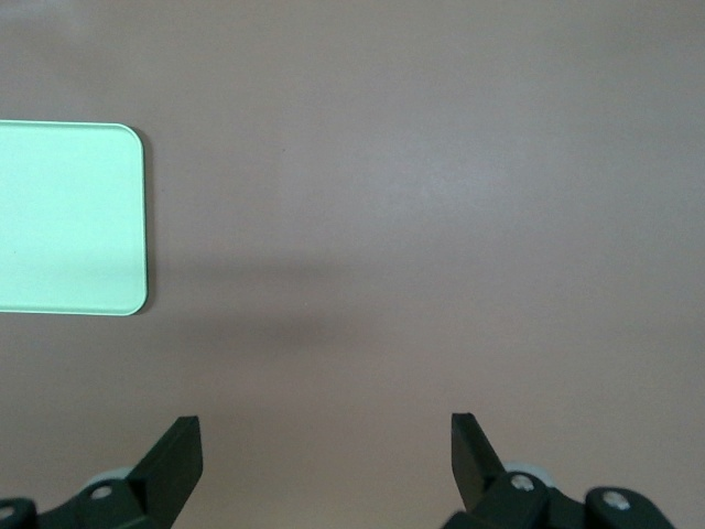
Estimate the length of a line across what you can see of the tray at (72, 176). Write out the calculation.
Real span ≈ 26.6 cm
Edge pixels: (73, 123), (73, 313)
Span in pixels = 313 - 123 = 190 px
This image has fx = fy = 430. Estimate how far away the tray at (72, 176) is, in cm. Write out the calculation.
Depth = focal length * real span / span in pixels = 430 * 26.6 / 190 = 60.2 cm
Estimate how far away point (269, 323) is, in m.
0.613
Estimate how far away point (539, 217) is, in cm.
58.8
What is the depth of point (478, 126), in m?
0.574
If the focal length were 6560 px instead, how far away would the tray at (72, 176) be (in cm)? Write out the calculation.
Depth = focal length * real span / span in pixels = 6560 * 26.6 / 190 = 918.4 cm
